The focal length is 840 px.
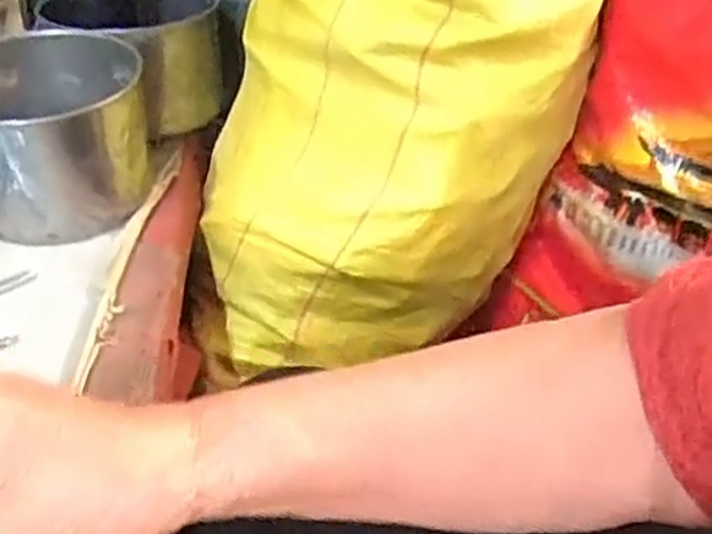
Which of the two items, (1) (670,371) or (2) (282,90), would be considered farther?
(2) (282,90)

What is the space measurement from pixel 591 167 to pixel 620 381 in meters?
0.290

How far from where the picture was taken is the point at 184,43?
1.990ft

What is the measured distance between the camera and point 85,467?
11.22 inches

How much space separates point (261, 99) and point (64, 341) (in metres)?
0.217

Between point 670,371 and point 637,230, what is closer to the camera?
point 670,371

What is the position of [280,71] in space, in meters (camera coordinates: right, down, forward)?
(-0.051, -0.131, 0.562)

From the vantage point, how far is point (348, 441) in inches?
12.56

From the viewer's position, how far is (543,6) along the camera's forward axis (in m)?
0.524

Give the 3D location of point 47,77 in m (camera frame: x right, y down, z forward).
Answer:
(-0.218, -0.134, 0.583)

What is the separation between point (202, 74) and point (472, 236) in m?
0.236

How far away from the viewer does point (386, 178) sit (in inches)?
21.98

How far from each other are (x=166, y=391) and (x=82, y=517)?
17.6 cm

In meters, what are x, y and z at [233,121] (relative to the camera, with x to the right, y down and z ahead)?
(-0.089, -0.105, 0.605)

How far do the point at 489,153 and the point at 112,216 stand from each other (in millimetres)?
252

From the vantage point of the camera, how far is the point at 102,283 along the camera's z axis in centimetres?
50.3

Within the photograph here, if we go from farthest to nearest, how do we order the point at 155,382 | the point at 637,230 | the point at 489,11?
the point at 637,230 → the point at 489,11 → the point at 155,382

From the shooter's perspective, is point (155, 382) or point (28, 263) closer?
point (155, 382)

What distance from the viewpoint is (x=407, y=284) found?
1.921ft

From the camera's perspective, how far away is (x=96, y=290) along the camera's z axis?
19.66 inches

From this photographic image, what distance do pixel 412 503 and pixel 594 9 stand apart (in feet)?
1.198

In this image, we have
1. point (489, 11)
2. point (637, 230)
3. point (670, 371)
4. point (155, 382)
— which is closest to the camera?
point (670, 371)

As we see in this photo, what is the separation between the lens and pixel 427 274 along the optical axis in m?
0.584
